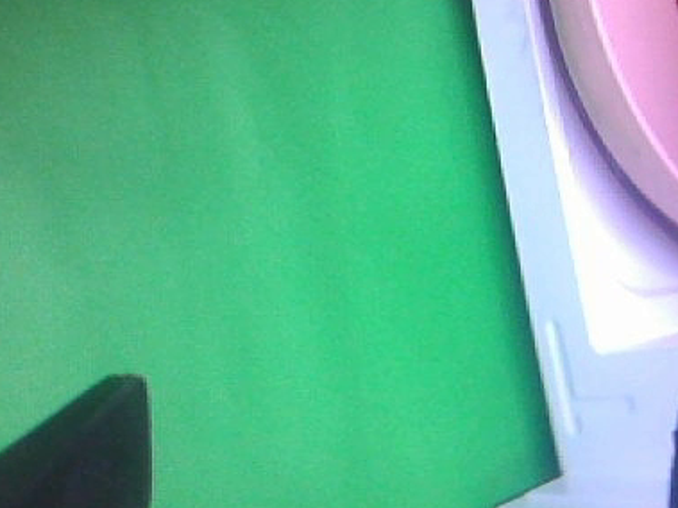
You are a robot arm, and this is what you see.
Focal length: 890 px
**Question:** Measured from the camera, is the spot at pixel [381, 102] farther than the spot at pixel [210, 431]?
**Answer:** yes

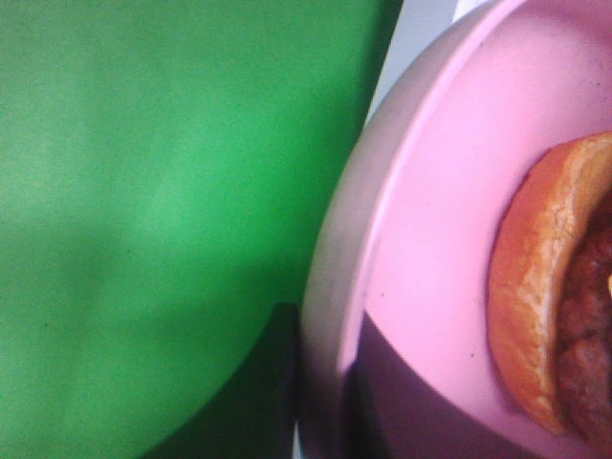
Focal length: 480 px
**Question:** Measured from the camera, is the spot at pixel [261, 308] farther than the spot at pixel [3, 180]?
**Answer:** yes

